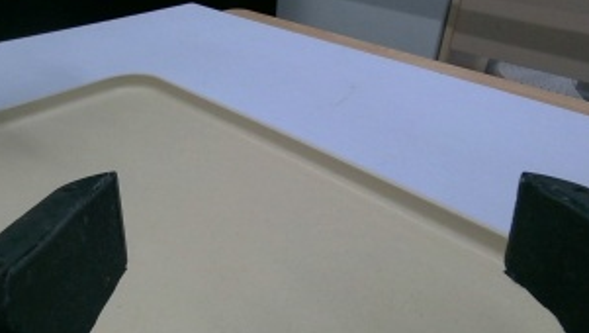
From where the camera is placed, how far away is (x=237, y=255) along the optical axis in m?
0.214

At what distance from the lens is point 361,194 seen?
0.261m

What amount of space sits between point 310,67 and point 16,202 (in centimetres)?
29.9

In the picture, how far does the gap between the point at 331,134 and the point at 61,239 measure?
272 mm

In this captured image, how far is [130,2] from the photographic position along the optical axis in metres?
0.992

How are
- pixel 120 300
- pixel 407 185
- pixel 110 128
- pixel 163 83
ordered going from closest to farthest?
pixel 120 300 < pixel 407 185 < pixel 110 128 < pixel 163 83

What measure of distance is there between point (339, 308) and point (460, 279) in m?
0.064

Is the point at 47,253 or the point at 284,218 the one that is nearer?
the point at 47,253

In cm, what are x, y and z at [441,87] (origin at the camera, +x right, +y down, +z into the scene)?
(14.1, -7.7, 41.5)

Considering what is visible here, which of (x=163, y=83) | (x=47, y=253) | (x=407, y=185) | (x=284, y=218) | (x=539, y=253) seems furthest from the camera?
(x=163, y=83)

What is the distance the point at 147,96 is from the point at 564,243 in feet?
1.121

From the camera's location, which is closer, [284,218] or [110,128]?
[284,218]

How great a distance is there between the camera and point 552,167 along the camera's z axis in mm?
302

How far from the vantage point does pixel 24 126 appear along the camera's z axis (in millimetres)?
312

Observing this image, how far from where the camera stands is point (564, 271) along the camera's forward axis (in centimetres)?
8.4

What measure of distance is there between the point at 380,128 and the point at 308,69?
0.136 meters

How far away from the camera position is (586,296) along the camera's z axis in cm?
7.9

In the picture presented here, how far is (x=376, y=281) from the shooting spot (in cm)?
20.5

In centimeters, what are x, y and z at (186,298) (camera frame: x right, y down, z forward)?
(-4.9, 6.0, 19.0)

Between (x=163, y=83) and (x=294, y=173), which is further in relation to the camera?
(x=163, y=83)

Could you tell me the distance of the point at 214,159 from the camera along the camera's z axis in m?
0.286

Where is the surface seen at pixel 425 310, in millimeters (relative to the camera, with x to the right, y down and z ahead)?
(58, 64, 192)
